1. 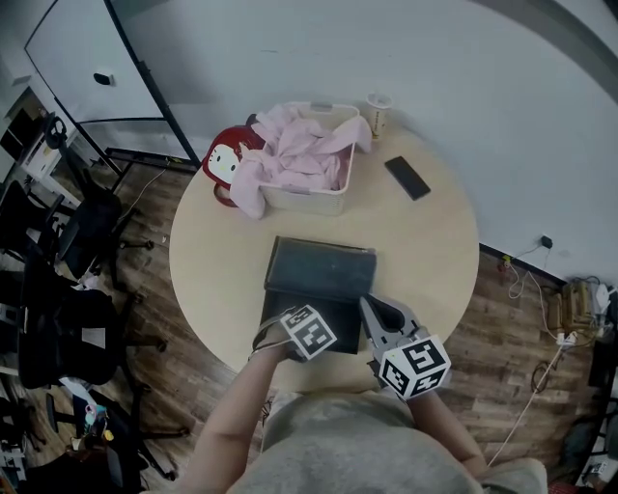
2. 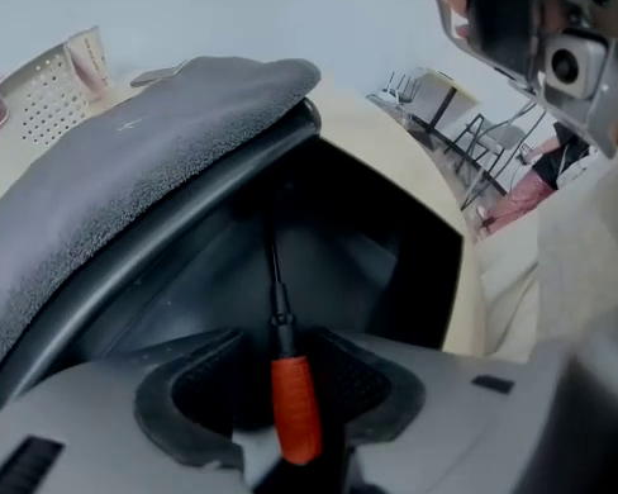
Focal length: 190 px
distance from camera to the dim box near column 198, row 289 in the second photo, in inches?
The image puts the dim box near column 198, row 289 in the second photo at a depth of 4.1 inches.

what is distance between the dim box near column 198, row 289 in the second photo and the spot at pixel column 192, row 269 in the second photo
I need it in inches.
The dim box near column 198, row 289 in the second photo and the spot at pixel column 192, row 269 in the second photo sit about 0.5 inches from each other.

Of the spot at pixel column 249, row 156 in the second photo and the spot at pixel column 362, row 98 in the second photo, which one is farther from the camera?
Looking at the spot at pixel column 362, row 98 in the second photo and the spot at pixel column 249, row 156 in the second photo, the one further back is the spot at pixel column 362, row 98 in the second photo.

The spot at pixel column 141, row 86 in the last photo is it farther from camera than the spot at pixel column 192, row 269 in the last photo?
yes

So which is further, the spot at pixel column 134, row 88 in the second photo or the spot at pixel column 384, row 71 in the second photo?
Between the spot at pixel column 134, row 88 in the second photo and the spot at pixel column 384, row 71 in the second photo, the one lying at greater depth is the spot at pixel column 384, row 71 in the second photo.

